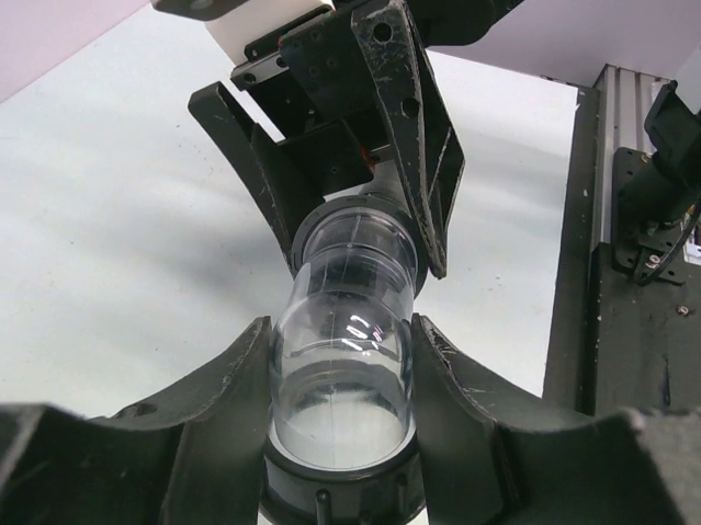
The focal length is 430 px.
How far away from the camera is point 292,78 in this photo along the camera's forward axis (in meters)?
0.22

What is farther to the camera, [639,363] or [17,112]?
[17,112]

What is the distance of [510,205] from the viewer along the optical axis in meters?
0.48

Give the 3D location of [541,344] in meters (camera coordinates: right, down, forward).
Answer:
(0.173, 0.075, 0.387)

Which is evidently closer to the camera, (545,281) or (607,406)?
(607,406)

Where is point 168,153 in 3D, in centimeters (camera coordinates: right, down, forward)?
(-21.3, -12.7, 50.4)

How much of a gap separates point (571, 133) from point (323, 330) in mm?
572

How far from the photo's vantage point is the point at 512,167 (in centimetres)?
52.1

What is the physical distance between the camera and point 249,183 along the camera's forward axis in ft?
0.74

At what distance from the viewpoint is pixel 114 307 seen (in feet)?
1.27

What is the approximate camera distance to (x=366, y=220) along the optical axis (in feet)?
0.65

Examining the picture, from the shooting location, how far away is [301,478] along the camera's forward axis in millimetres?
106

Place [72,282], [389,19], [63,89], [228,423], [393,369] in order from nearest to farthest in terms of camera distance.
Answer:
[228,423] → [393,369] → [389,19] → [72,282] → [63,89]

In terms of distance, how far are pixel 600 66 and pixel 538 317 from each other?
0.49 metres

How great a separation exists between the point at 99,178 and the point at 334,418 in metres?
0.48

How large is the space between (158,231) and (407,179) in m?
0.33

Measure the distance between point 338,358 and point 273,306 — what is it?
0.964ft

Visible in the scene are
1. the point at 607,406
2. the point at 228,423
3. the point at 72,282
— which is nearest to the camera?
the point at 228,423

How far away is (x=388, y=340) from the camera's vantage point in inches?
4.74

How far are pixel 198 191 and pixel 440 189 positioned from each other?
0.33m

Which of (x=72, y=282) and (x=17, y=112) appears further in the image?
(x=17, y=112)

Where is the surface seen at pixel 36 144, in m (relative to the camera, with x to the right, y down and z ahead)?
(-0.366, -0.138, 0.502)

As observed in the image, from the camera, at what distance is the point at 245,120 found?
219mm
